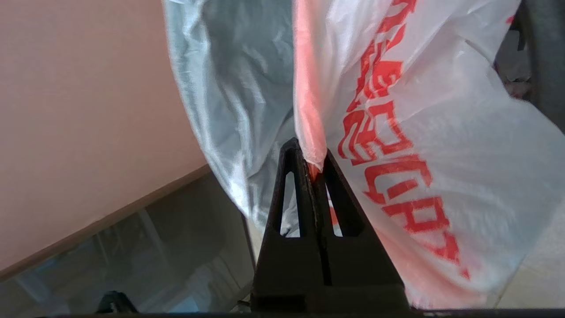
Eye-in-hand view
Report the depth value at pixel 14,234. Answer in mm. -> 495 millimeters.
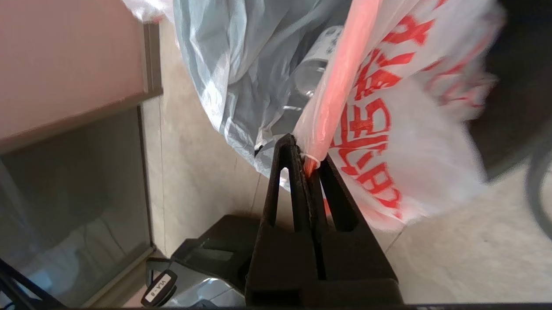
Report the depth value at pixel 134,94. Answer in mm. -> 613 millimeters.
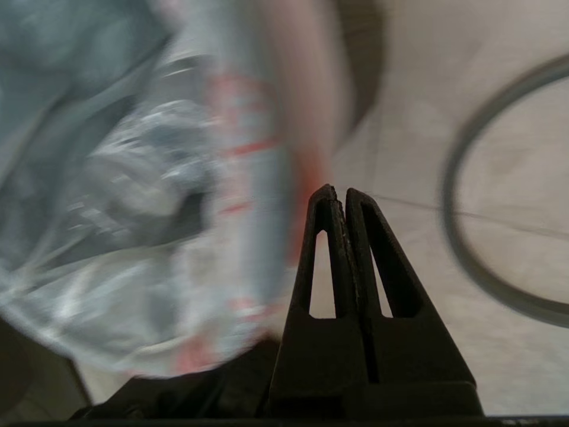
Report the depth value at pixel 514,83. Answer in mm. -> 285 millimeters.
